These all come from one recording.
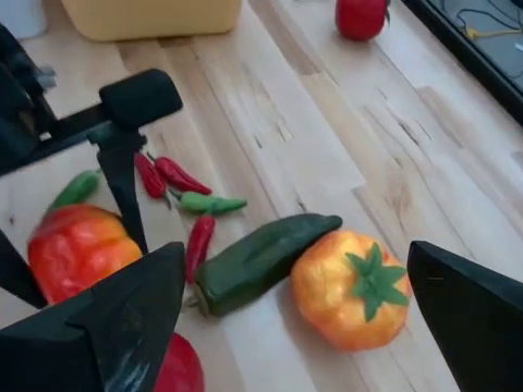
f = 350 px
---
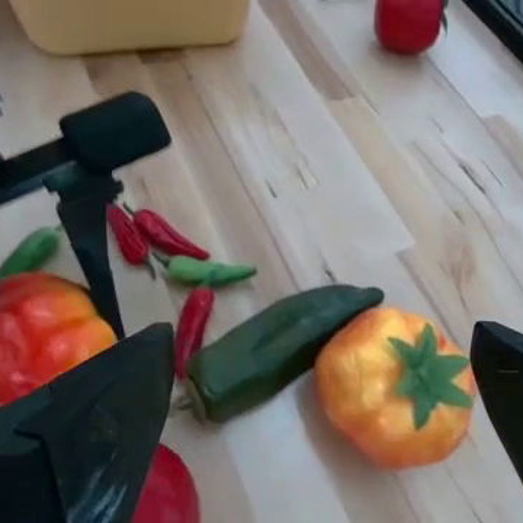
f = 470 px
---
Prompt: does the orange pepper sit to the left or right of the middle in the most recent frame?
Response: left

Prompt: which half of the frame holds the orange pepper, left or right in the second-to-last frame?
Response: left

